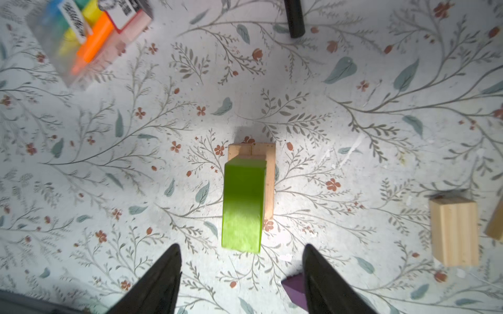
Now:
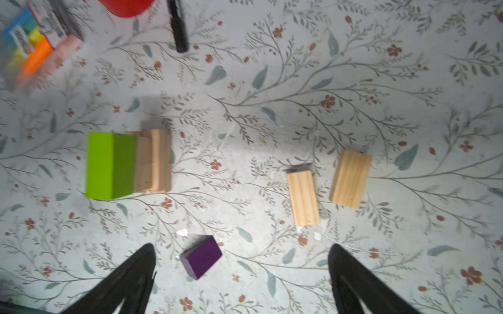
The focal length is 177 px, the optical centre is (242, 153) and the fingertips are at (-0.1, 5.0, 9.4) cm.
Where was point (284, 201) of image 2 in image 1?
[421, 232]
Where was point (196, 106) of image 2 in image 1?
[310, 111]
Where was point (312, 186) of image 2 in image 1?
[475, 222]
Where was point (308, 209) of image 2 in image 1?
[465, 248]
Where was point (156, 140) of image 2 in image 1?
[271, 158]
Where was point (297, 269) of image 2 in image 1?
[429, 306]
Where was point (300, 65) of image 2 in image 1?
[470, 59]
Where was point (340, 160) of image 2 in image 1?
out of view
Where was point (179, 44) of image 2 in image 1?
[297, 26]
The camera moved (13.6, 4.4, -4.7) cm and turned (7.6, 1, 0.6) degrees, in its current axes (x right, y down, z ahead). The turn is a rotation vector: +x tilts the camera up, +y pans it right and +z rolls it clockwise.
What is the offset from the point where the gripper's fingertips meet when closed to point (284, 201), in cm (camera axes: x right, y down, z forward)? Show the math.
Same point in image 1: (421, 232)
Lens distortion: small
With the camera's turn undone = (421, 232) rotated by (-7.6, -1, -0.6) degrees = (428, 258)
Shift in x = 428 − 284 = 144 px
Pixels from centre = 428 − 242 = 186 px
Depth = (focal length × move right − pixels from centre × move ahead) ÷ shift = (177 × 13.6 − 186 × (-4.7)) ÷ 144 = (2407.2 − (-874.2)) ÷ 144 = 3281.4 ÷ 144 = 22.8 cm
Right of the camera ≈ 5.4 cm
Down from the camera ≈ 5.9 cm
Offset = (right, down, depth) − fingertips = (5.4, 5.9, 22.8) − (-0.1, 5.0, 9.4) = (5.5, 0.9, 13.4) cm
Is that point where the fingertips would close? no
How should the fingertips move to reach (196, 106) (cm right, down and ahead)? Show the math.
Same point in image 1: (310, 111)
Lens distortion: small
With the camera's turn undone = (310, 111) rotated by (-7.6, -1, -0.6) degrees = (305, 135)
Shift in x = 305 − 196 = 109 px
Pixels from centre = 305 − 242 = 63 px
Depth = (focal length × move right − pixels from centre × move ahead) ÷ shift = (177 × 13.6 − 63 × (-4.7)) ÷ 109 = (2407.2 − (-296.1)) ÷ 109 = 2703.3 ÷ 109 = 24.8 cm
Right of the camera ≈ -6.5 cm
Down from the camera ≈ -6.2 cm
Offset = (right, down, depth) − fingertips = (-6.5, -6.2, 24.8) − (-0.1, 5.0, 9.4) = (-6.4, -11.2, 15.4) cm
Is that point where the fingertips would close? no
